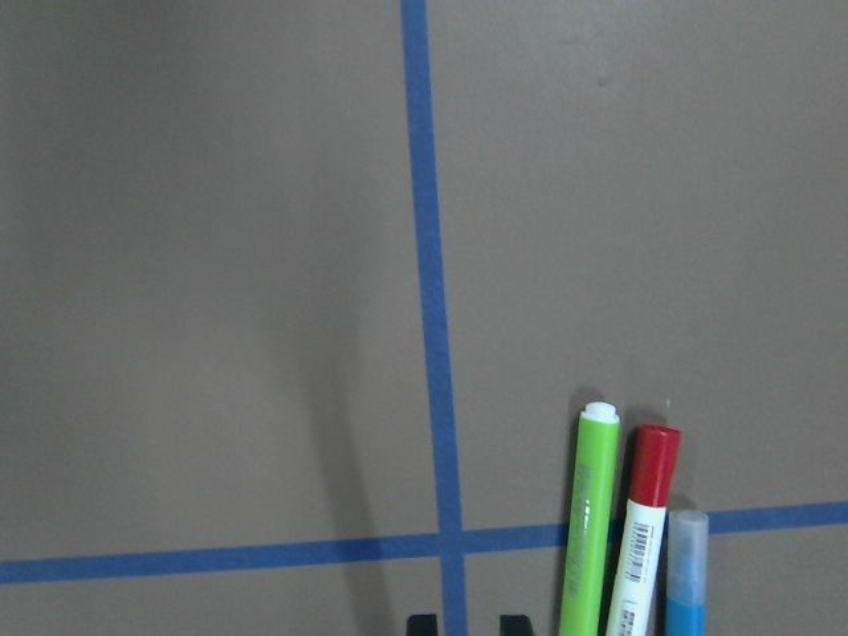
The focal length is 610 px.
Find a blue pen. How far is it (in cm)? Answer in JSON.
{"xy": [685, 571], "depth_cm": 25.1}
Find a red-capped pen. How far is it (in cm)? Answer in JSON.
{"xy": [645, 524], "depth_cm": 24.7}
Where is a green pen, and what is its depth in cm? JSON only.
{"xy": [583, 531], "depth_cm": 24.9}
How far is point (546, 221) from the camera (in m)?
0.25
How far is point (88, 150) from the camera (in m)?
0.24
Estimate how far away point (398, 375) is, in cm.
25.3
